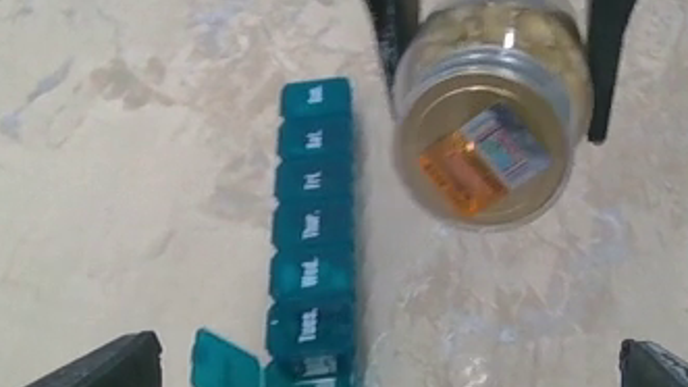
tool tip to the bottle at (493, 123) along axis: 5 centimetres
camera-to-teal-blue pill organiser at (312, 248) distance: 39 centimetres
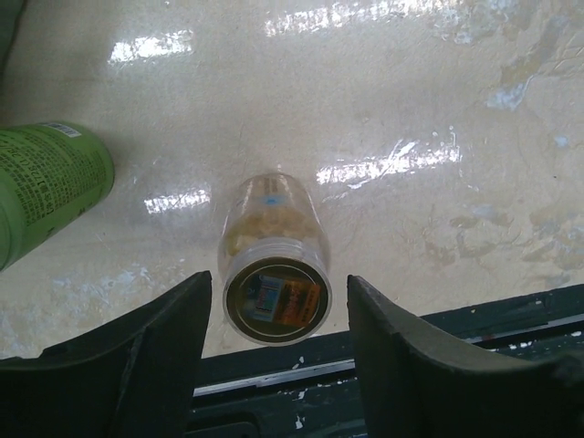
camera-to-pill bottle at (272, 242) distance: 13 centimetres
